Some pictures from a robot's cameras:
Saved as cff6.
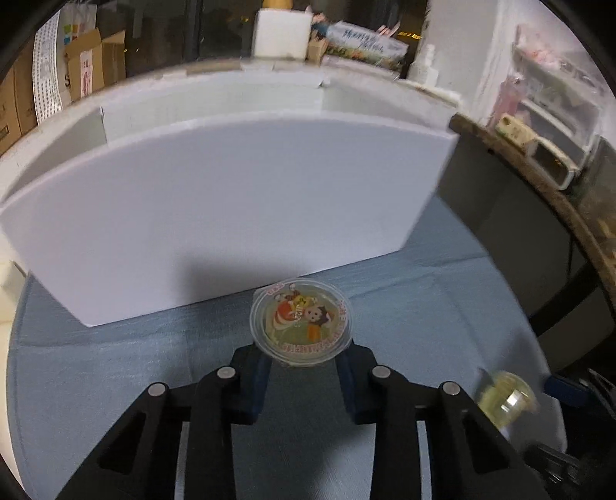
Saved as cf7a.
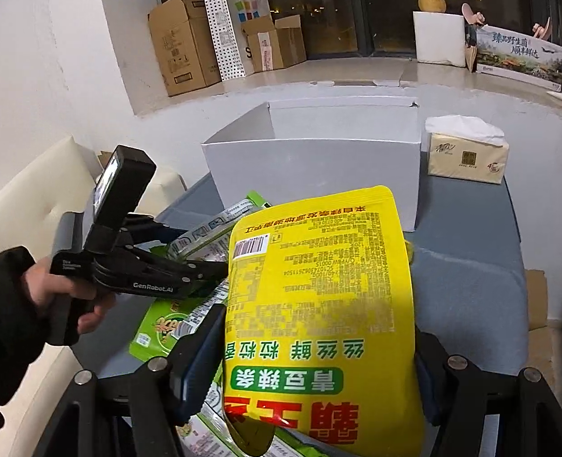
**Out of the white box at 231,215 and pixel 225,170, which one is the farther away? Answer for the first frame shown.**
the white box at 231,215

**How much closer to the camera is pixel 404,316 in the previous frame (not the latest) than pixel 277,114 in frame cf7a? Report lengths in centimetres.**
33.2 cm

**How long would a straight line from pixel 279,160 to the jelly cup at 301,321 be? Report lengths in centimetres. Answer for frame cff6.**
approximately 7.3 cm

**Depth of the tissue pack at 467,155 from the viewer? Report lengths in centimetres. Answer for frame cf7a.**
approximately 34.6 cm

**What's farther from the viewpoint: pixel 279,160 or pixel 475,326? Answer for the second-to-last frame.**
pixel 475,326

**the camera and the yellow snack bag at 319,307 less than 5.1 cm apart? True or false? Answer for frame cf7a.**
false

